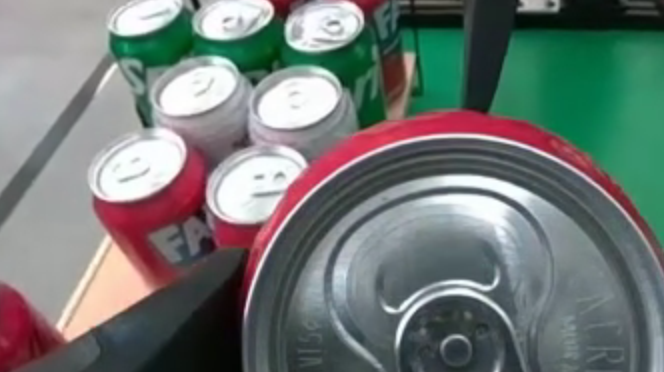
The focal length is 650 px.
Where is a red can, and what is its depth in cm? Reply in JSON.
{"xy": [147, 171], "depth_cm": 35.1}
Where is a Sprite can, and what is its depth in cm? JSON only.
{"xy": [333, 43], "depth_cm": 40.6}
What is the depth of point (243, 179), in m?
0.34
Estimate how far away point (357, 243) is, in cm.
8.3
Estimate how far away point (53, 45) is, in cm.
224.6
